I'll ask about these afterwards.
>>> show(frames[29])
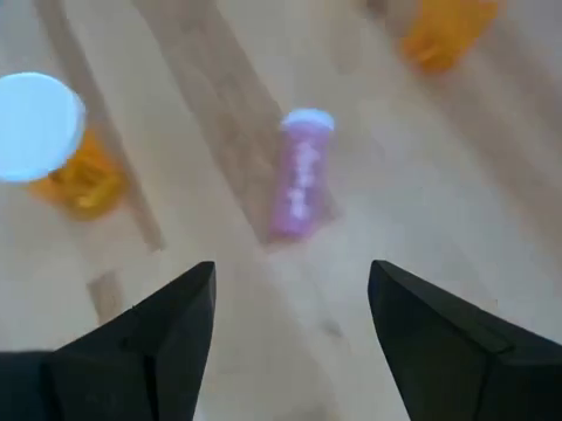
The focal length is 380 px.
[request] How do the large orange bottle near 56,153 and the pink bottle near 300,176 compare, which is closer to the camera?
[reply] large orange bottle
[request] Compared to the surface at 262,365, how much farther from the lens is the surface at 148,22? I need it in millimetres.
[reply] 58
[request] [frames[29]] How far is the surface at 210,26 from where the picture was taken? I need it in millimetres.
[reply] 239
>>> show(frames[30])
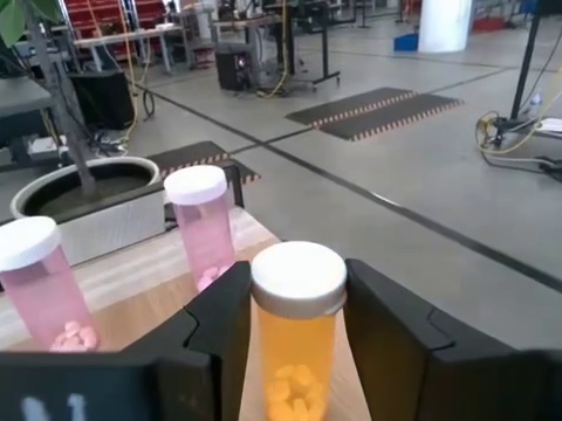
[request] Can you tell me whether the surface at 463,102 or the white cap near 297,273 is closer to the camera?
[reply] white cap near 297,273
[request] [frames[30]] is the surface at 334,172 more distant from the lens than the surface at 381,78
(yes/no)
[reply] No.
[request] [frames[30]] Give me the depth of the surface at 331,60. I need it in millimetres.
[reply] 5181
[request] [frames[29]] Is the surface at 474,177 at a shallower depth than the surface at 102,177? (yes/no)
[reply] No.
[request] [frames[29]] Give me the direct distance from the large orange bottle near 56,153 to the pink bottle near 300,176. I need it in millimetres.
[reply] 121
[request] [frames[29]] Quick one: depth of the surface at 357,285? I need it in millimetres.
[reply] 194
